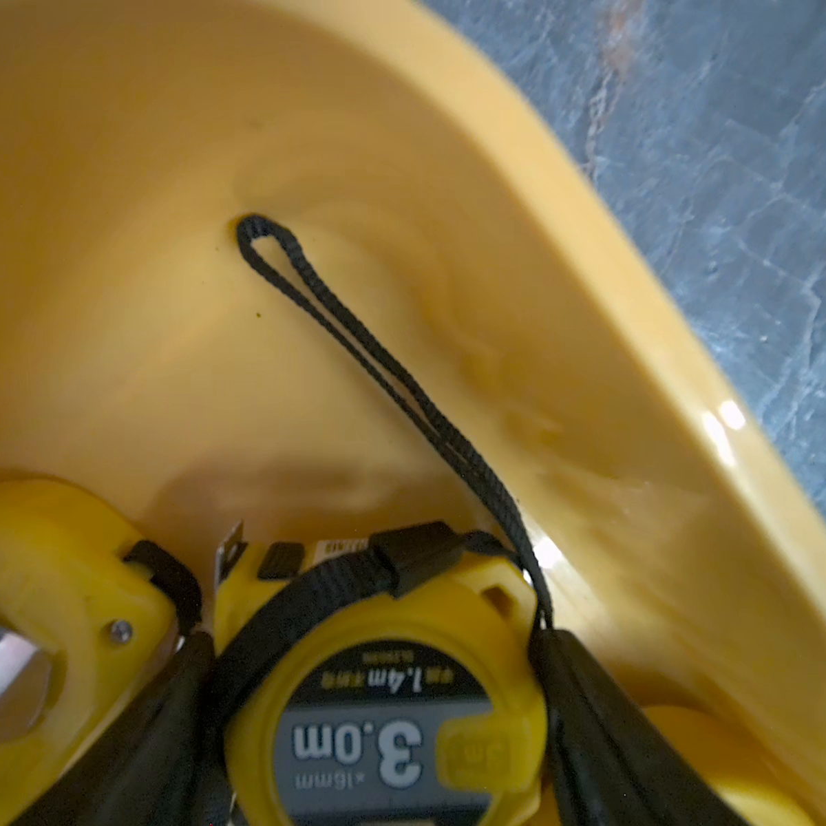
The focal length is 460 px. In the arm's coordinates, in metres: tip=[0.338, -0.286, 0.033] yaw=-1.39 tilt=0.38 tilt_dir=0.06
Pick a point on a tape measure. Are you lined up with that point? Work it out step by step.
Tape measure: at (351, 745)
Where the gripper would land: (374, 661)
Offset right in the image ≈ -0.004 m
Offset up in the image ≈ 0.001 m
Image right, in the arm's axes = (cos(yaw), sin(yaw)) = (cos(-1.39), sin(-1.39)) = (0.180, -0.984)
Image up, in the arm's axes = (-sin(yaw), cos(yaw)) = (0.984, 0.180)
Move = offset right × image right + offset up × image up = -0.004 × (0.180, -0.984) + 0.001 × (0.984, 0.180) = (0.000, 0.004) m
New position = tip + move = (0.338, -0.286) + (0.000, 0.004) = (0.338, -0.282) m
Distance to move = √(0.000² + 0.004²) = 0.004 m
Lined up (within 0.02 m)? 0.004 < 0.02, so yes
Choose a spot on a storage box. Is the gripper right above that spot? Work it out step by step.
Storage box: at (599, 359)
Where the gripper would land: (374, 661)
Offset right in the image ≈ 0.025 m
Offset up in the image ≈ 0.058 m
Image right, in the arm's axes = (cos(yaw), sin(yaw)) = (cos(-1.39), sin(-1.39)) = (0.180, -0.984)
Image up, in the arm's axes = (-sin(yaw), cos(yaw)) = (0.984, 0.180)
Move = offset right × image right + offset up × image up = 0.025 × (0.180, -0.984) + 0.058 × (0.984, 0.180) = (0.062, -0.014) m
New position = tip + move = (0.338, -0.286) + (0.062, -0.014) = (0.400, -0.300) m
Distance to move = √(0.062² + (-0.014)²) = 0.064 m
Lined up (within 0.02 m)? 0.064 ≥ 0.02, so no
